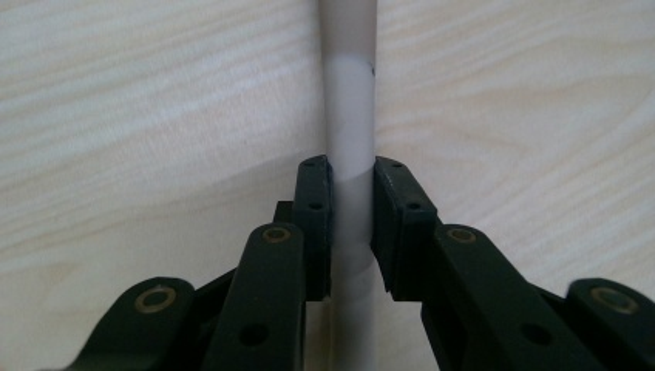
For this image, determine the depth of the spoon located at [351, 139].
(A) 9 cm
(B) 14 cm
(C) 20 cm
Answer: A
I'm trying to figure out if the surface at [393, 170] or the surface at [637, 178] is closer to the camera. Which?
(A) the surface at [393, 170]
(B) the surface at [637, 178]
Answer: A
If you measured straight from the spoon located at [351, 139] to the surface at [637, 178] with a ruler, what would you get?
(A) 11 cm
(B) 4 cm
(C) 6 cm
Answer: A
Estimate how far the surface at [393, 170] lies from the surface at [193, 228] in the physical scene.
(A) 12 cm
(B) 7 cm
Answer: B
distance camera the surface at [71, 305]
(A) 3 cm
(B) 11 cm
(C) 5 cm
(D) 22 cm
Answer: B
